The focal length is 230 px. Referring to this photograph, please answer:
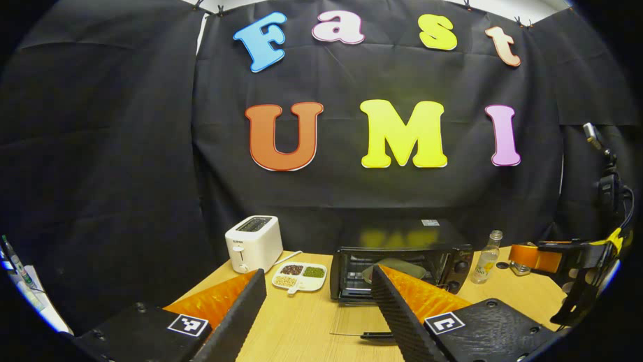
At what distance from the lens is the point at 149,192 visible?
0.633 m

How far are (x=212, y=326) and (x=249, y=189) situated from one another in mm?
808

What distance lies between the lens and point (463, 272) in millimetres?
383

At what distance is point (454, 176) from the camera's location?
743 mm

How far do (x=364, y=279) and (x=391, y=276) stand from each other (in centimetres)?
44.0

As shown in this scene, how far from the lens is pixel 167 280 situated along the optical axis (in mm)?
662

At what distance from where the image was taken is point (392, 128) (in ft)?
2.546

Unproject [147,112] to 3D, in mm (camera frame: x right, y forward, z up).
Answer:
(-637, 599, 281)

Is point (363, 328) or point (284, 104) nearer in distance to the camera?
point (363, 328)

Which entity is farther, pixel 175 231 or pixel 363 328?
pixel 175 231

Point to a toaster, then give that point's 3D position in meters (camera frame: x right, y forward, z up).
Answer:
[253, 243], at (-0.184, 0.566, -0.194)

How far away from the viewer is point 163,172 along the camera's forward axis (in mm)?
680

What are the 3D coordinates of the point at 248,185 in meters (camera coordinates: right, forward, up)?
(-0.286, 0.841, -0.021)

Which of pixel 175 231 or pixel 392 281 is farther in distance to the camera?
pixel 175 231

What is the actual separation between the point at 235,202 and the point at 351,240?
0.557m

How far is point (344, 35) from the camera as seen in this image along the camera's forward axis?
75.4 centimetres

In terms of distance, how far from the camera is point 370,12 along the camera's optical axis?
72.1 centimetres

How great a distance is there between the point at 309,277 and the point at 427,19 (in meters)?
1.275
